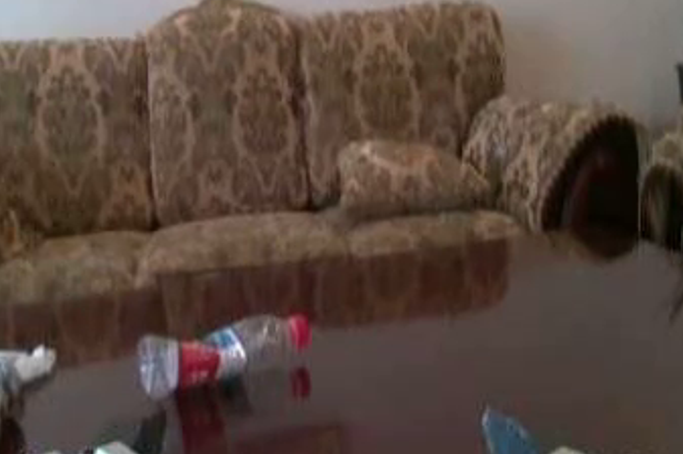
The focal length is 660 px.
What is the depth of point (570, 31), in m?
2.64
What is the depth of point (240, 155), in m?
2.21
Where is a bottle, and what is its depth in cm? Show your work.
Position in the image: (254, 341)
Edges: (141, 369), (308, 339)
Size in pixels = √((308 − 141)² + (369 − 339)²) = 170 px
True size ≈ 22.0 cm
Distance = focal length × true size / size in pixels = 660 × 22.0 / 170 = 85.4 cm
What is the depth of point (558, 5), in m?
2.62
